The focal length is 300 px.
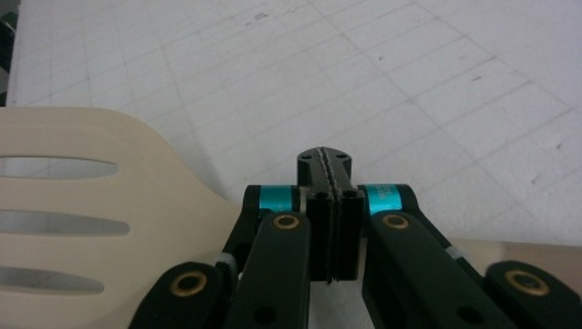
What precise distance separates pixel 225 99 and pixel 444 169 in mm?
105

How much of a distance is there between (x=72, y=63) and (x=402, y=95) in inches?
7.99

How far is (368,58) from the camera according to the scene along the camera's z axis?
0.15 m

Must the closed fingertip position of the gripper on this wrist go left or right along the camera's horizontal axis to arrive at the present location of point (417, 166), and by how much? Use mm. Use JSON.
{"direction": "right", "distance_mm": 40}

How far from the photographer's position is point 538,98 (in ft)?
0.41

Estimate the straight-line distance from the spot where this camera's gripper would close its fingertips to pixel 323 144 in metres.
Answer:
0.02

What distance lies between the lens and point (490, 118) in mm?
122

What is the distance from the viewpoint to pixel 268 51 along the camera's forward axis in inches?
6.55

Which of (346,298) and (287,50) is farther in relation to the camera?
(287,50)

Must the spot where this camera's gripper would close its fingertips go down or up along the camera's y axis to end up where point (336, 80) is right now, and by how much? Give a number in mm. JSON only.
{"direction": "up", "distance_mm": 48}

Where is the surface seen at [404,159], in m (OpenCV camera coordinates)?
(0.045, -0.002, 0.118)

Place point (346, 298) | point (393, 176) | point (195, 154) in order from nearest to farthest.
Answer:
point (346, 298)
point (393, 176)
point (195, 154)

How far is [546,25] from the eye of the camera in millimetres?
145

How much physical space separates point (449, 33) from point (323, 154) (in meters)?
0.11

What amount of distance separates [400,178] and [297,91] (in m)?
0.07

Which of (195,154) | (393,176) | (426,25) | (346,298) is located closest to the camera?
(346,298)

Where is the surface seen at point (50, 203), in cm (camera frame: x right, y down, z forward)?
(-7.9, 1.3, 9.7)

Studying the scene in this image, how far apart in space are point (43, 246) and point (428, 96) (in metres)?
0.16

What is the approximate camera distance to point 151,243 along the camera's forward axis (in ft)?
0.30

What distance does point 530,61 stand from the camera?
13.4 cm

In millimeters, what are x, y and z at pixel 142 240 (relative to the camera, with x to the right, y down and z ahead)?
(-47, 24, 93)

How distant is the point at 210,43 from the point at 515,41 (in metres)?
0.16

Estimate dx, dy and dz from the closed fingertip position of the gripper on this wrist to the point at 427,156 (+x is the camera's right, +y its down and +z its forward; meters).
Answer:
(0.045, -0.009, 0.004)

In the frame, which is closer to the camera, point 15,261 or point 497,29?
point 15,261

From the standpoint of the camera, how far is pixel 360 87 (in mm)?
142

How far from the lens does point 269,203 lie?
8.1cm

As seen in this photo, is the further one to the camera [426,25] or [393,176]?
[426,25]
